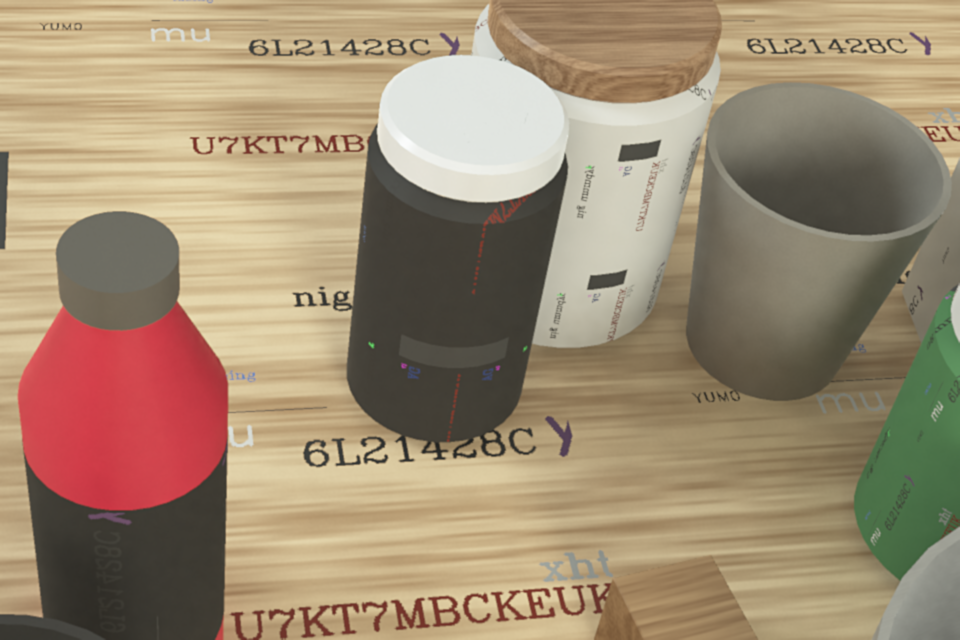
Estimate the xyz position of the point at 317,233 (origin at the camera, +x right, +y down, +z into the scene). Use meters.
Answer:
(-0.067, -0.036, 0.658)

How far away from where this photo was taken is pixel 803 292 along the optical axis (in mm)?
569

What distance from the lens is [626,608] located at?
0.501 m

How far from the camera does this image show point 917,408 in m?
0.527

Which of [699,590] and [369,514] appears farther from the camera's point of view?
[369,514]

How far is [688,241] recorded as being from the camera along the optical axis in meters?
0.684

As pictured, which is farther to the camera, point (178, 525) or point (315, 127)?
point (315, 127)

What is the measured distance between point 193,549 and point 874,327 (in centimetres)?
32.9

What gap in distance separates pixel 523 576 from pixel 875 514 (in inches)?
4.99

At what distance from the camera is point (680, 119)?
0.554 meters

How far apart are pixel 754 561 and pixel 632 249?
12.2cm

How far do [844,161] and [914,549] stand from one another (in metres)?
0.159

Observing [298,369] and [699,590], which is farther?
[298,369]

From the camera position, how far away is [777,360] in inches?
23.70

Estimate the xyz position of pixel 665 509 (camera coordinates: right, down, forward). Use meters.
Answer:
(0.067, 0.069, 0.577)

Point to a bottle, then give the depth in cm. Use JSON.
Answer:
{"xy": [126, 442], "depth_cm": 40.8}

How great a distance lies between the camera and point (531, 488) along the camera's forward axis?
22.67 inches

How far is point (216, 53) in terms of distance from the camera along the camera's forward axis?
0.737m
